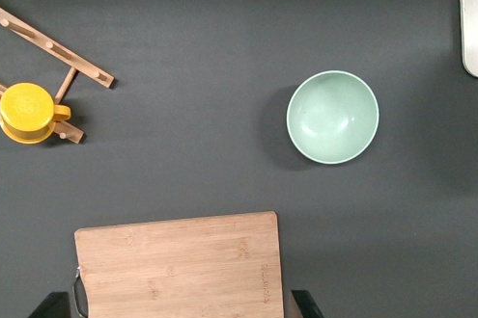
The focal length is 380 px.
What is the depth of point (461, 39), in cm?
58.3
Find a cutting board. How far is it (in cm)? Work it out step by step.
Location: (183, 287)
Edge pixels: (87, 296), (280, 280)
Size in the image = sqrt((280 - 87)^2 + (296 - 280)^2) = 194 px
Real size: about 32.4 cm
Depth = focal length * real size / size in the image = 380 * 32.4 / 194 = 63.5 cm
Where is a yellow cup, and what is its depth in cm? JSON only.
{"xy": [29, 116], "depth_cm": 49.4}
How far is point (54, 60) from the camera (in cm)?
58.7
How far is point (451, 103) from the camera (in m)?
0.60
